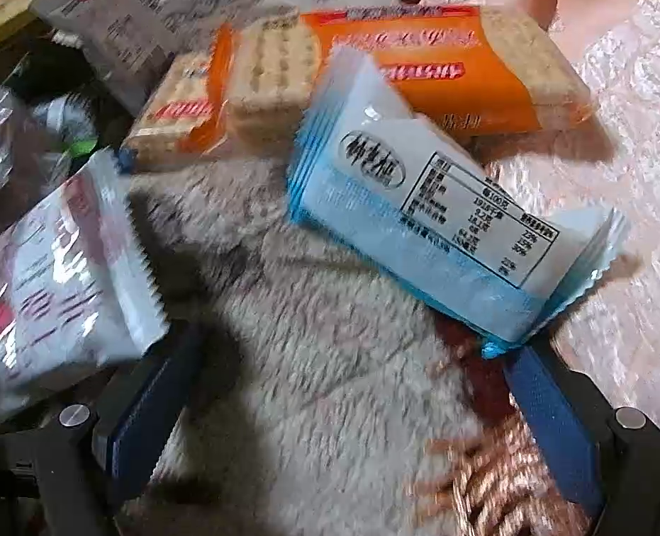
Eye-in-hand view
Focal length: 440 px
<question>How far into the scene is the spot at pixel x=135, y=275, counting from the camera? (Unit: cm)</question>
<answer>10.4 centimetres</answer>
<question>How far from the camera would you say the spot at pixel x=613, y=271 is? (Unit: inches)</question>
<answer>3.9 inches</answer>
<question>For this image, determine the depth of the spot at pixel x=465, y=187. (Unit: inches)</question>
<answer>3.4 inches</answer>
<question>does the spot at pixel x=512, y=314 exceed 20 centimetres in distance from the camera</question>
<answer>No</answer>
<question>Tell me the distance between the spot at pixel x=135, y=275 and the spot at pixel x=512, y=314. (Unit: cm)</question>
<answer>9.2 centimetres</answer>
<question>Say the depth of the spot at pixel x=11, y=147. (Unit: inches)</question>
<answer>4.5 inches</answer>
